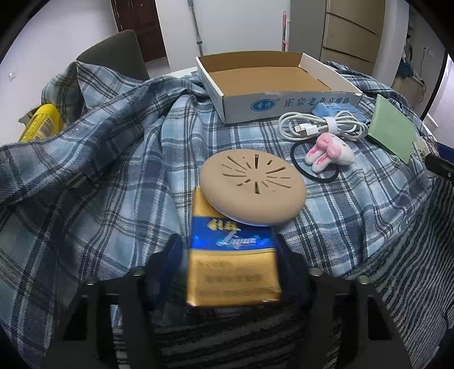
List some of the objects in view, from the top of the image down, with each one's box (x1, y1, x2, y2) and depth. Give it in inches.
white cardboard box: [196, 51, 362, 124]; 9.8 in
blue packet: [312, 102, 370, 124]; 7.4 in
white coiled cable: [278, 110, 368, 142]; 6.4 in
pink white plush bunny: [304, 133, 354, 173]; 5.7 in

